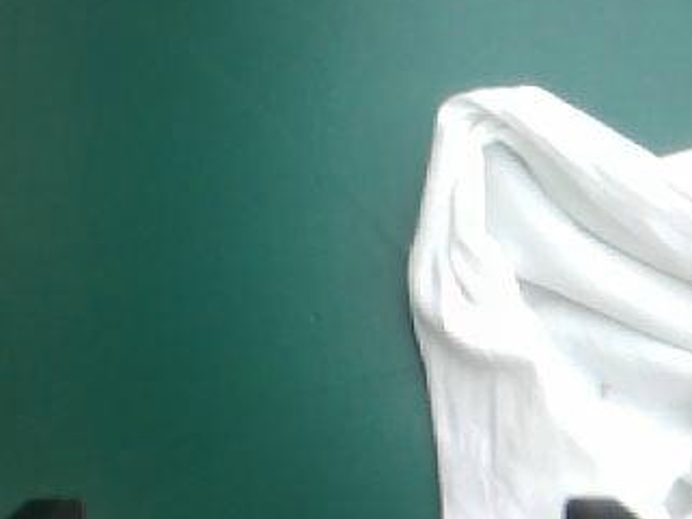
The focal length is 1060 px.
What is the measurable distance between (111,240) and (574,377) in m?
0.157

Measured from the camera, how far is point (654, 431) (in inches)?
12.92

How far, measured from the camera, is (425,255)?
0.345 metres

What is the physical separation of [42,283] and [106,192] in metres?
0.037

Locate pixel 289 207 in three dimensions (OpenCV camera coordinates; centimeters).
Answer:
(-1.9, -1.7, 35.2)

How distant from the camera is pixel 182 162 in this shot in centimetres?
35.8

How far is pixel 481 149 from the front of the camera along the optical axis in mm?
347

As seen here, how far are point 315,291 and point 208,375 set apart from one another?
4.5 cm

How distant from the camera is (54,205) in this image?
35.8cm

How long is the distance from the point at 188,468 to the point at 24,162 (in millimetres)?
118

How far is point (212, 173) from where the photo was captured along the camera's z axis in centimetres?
35.6

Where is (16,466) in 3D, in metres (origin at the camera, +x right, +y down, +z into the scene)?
(-0.107, 0.068, 0.344)

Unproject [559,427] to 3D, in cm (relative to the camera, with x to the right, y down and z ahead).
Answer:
(6.6, 5.3, 33.2)

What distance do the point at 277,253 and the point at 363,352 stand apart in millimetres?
43

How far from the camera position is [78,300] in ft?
1.155

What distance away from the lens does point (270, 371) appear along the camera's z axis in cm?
34.3

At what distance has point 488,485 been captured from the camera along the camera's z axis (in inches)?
13.05

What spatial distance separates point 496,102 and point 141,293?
0.433 feet
